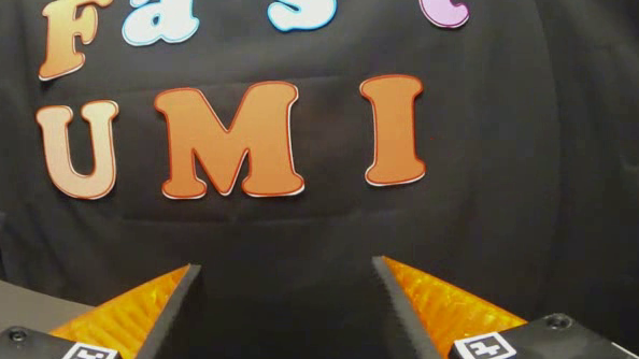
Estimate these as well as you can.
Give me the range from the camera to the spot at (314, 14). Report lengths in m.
Its depth is about 0.838 m.
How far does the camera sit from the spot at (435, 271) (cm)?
The depth is 95.9 cm.
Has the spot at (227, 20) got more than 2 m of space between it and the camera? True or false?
false
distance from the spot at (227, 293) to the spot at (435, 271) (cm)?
About 59.8 cm apart.
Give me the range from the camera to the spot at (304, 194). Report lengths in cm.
About 90.2 cm.
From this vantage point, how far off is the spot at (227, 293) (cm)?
Maybe 92.7 cm.
